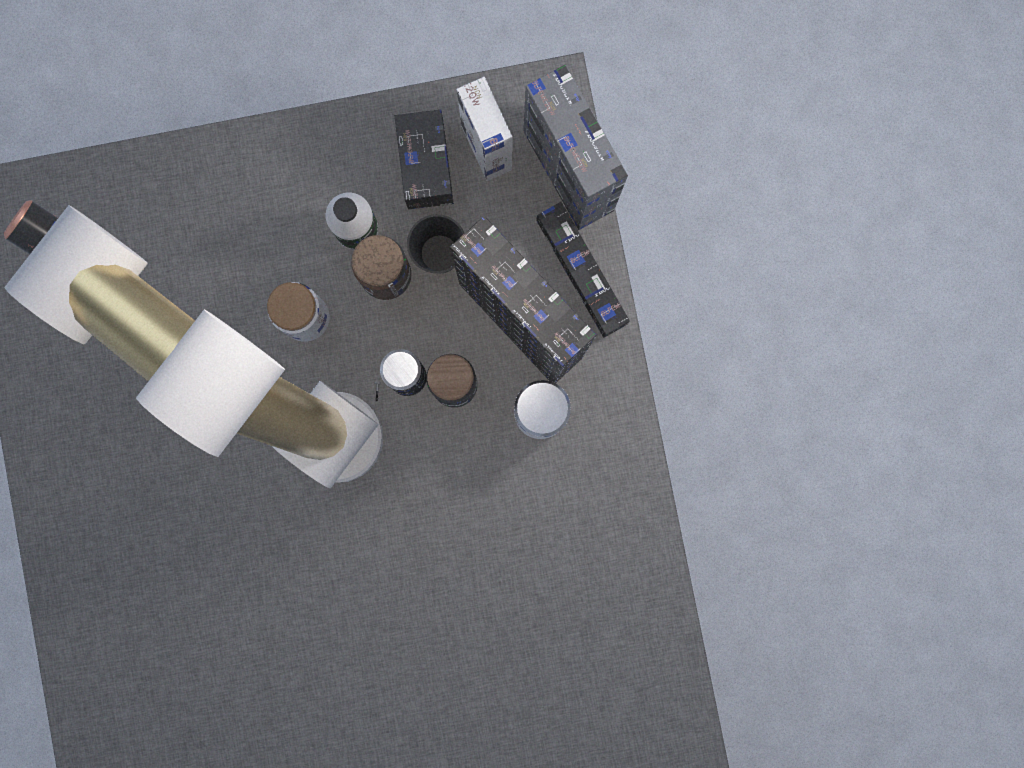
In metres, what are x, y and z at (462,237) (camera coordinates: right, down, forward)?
(-0.058, -0.171, 1.578)

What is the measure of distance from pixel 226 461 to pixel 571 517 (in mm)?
482

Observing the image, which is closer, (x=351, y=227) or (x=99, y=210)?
(x=351, y=227)

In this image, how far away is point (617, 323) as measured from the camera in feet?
6.03

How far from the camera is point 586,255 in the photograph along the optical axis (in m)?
1.84

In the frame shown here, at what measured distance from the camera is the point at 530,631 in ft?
6.08

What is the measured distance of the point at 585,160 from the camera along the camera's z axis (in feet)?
5.48

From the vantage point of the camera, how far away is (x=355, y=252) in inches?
69.32

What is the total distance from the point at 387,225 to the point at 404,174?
0.304 ft

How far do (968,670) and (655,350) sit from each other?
2.806 feet

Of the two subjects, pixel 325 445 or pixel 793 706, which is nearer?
pixel 325 445

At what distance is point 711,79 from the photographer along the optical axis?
105.17 inches

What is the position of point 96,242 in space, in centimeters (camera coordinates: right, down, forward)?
(-39.9, -13.6, 130.2)

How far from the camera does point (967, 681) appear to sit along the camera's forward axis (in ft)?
8.50

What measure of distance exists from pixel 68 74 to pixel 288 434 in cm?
152.0

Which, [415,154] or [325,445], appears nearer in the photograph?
[325,445]

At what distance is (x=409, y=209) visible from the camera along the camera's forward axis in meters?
1.89
